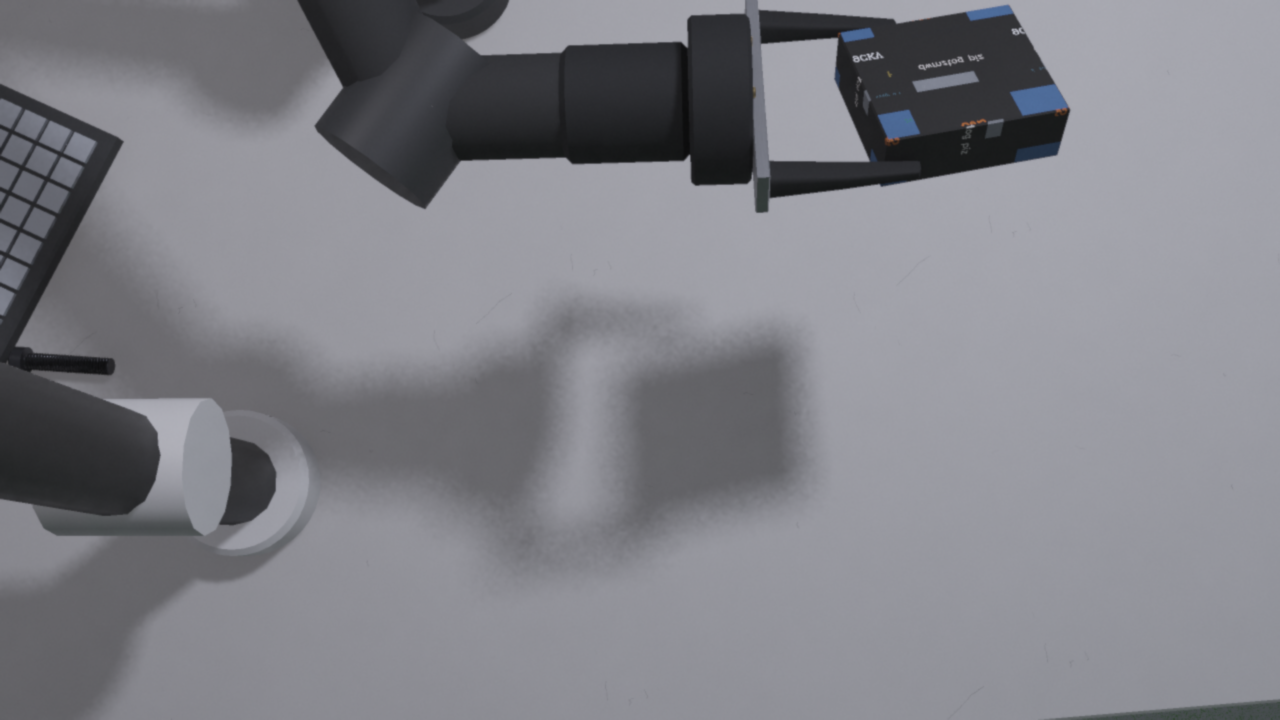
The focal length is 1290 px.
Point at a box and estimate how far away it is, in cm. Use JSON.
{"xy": [950, 92], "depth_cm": 56.6}
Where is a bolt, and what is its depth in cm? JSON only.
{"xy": [59, 362], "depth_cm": 84.6}
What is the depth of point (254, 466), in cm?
77.0
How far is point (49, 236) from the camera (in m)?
0.859
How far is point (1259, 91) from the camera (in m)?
0.864
